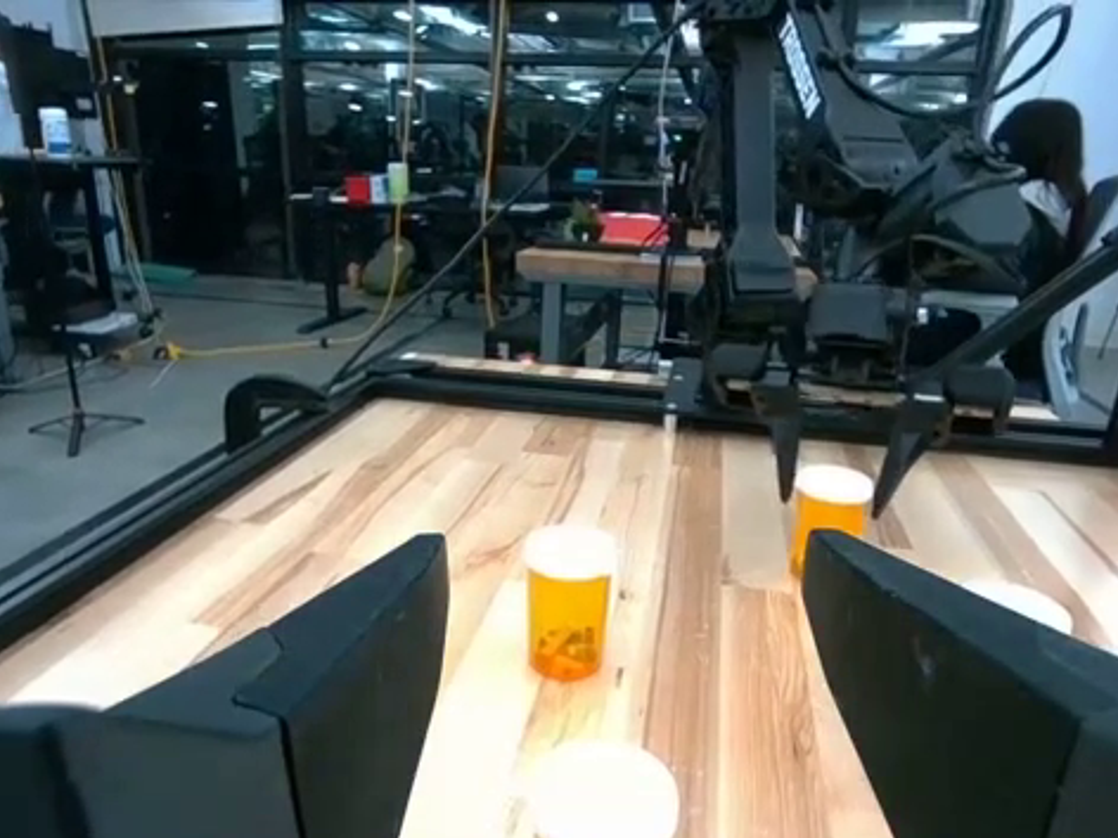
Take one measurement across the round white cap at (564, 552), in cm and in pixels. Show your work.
Physical size: about 4.6 cm
Endpoints: (524, 552), (617, 552)
Size in pixels = 617 - 524 = 93 px
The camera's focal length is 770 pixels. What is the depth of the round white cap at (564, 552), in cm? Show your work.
Distance from the camera = focal length * physical size / size in pixels = 770 * 4.6 / 93 = 38.1 cm
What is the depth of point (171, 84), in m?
4.184
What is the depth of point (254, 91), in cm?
418.1
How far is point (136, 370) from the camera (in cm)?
360.7
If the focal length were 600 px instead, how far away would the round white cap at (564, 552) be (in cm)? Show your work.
Distance from the camera = focal length * physical size / size in pixels = 600 * 4.6 / 93 = 29.7 cm
